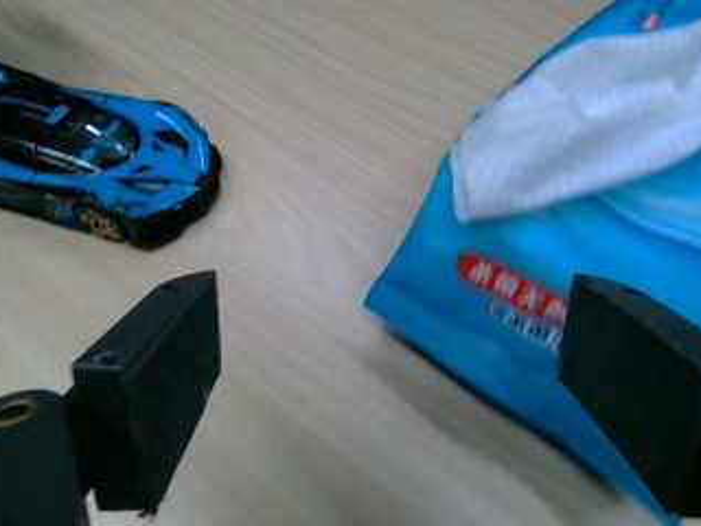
- Is it pixel (180,126) or pixel (572,424) that's farther from the camera?
- I think pixel (180,126).
- the depth at pixel (125,270)?
- Roughly 19.2 centimetres.
- Pixel (366,502) is how far from the camera?
- Somewhere near 14.8 centimetres.
- I want to know how far pixel (167,246) is from the camera.
- Around 20.1 centimetres.
